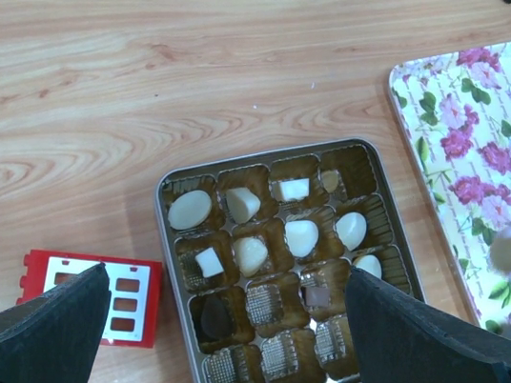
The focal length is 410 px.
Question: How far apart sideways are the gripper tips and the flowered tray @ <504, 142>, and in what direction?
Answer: Probably 281 mm to the right.

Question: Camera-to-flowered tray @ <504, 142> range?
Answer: Maybe 418 mm.

